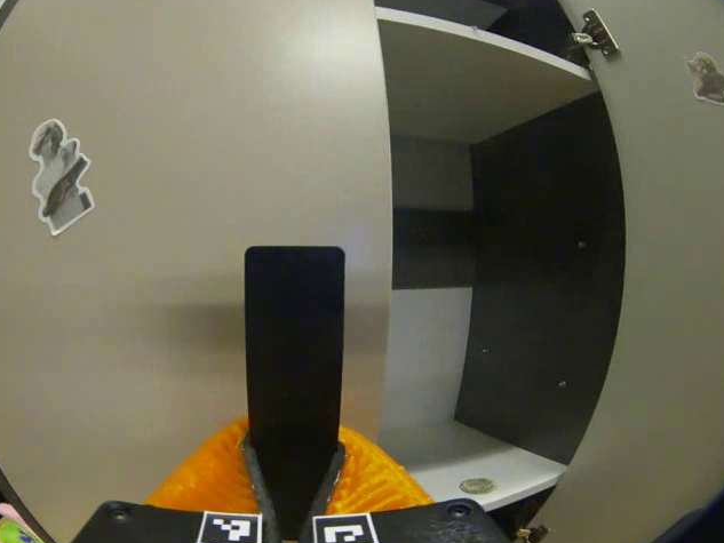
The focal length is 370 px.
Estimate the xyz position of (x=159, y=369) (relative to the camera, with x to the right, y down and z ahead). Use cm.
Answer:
(-10.0, 5.8, 15.9)

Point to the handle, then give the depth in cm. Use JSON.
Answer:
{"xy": [293, 345], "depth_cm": 11.4}

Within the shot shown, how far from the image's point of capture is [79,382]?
142 millimetres

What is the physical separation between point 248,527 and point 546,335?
1.240 ft

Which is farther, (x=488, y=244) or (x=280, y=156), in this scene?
(x=488, y=244)

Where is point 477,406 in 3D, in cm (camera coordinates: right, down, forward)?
(17.3, 21.8, 48.0)

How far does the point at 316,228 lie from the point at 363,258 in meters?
0.03

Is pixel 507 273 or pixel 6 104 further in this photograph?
pixel 507 273

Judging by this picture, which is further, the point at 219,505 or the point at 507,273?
the point at 507,273

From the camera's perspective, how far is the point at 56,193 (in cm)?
13.2

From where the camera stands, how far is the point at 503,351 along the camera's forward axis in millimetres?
439

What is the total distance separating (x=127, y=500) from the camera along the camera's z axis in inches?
5.99

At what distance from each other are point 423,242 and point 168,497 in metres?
0.47

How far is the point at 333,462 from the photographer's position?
4.19 inches

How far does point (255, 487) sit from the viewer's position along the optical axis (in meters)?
0.09

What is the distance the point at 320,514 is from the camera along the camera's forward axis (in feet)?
0.25

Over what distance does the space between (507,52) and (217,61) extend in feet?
0.72

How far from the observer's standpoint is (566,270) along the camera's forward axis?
0.33m
